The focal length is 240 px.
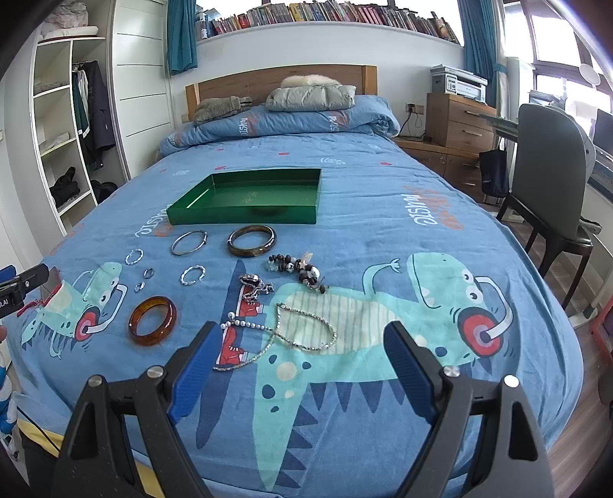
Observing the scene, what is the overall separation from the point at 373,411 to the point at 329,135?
1338 mm

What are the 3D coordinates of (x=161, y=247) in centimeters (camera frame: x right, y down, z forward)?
(-25.9, -1.9, 37.4)

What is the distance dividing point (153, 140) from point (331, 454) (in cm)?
213.7

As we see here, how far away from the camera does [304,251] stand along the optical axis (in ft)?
1.110

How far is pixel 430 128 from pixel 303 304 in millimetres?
1982

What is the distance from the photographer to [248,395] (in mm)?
185

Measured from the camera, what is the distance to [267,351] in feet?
0.726

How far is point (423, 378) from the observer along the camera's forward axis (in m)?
0.066

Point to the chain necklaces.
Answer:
[302, 331]

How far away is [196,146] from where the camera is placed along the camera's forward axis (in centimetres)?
134.1

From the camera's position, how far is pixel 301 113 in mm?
1226

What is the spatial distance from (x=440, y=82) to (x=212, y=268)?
6.617ft

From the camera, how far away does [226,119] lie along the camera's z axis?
125.9 centimetres

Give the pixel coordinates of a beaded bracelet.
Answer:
(296, 268)

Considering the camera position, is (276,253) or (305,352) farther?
(276,253)

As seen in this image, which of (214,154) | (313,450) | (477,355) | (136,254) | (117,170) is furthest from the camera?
(117,170)

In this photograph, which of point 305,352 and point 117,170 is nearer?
point 305,352

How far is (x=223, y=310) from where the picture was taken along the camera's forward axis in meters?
0.262

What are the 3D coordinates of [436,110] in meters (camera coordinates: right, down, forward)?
(1.041, -1.152, 1.346)
